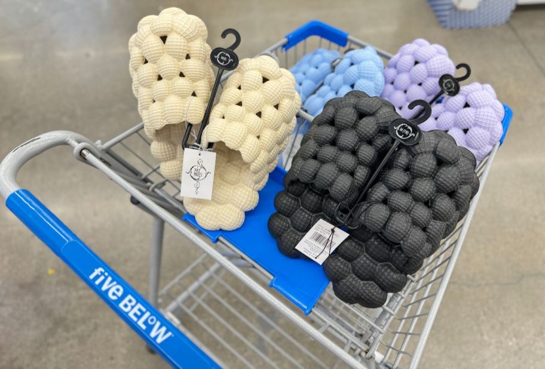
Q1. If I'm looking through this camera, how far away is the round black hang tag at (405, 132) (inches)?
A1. 25.7in

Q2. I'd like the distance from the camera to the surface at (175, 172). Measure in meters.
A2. 0.783m

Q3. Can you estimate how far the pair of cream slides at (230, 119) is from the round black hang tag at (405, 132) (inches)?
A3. 9.0in

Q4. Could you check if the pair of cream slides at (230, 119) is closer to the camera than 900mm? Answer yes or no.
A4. Yes

